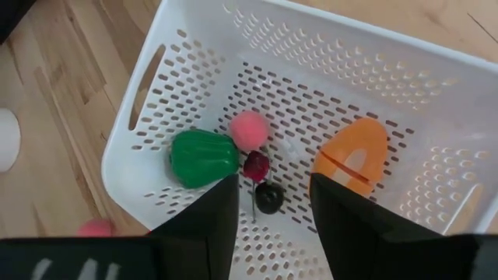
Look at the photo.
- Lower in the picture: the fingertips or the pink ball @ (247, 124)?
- The fingertips are lower in the picture.
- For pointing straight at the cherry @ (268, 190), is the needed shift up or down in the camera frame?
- To point right at the cherry @ (268, 190), the image-frame shift for the gripper is down.
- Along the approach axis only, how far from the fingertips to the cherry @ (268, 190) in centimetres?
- Along where the gripper points, the separation between its tips and the cherry @ (268, 190) is 7.9 cm.
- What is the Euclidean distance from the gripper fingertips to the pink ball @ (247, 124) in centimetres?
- From the fingertips, the distance to the pink ball @ (247, 124) comes to 9.5 cm.
